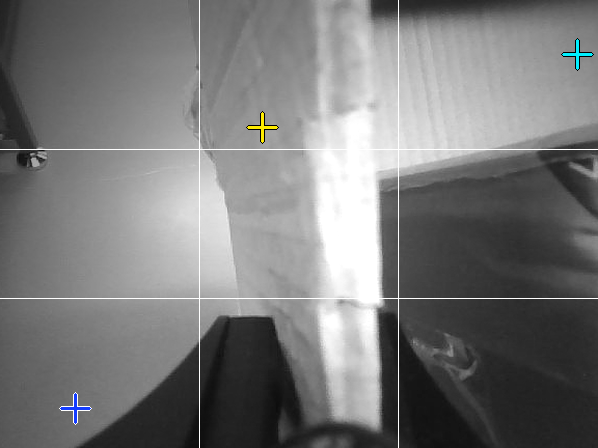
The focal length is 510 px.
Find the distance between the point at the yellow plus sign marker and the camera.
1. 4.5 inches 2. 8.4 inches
1. 4.5 inches
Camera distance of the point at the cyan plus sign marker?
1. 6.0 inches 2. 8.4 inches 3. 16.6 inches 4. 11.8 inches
4. 11.8 inches
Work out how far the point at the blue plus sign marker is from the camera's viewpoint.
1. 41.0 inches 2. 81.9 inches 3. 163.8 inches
1. 41.0 inches
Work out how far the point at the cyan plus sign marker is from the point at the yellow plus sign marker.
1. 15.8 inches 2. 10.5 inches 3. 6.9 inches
2. 10.5 inches
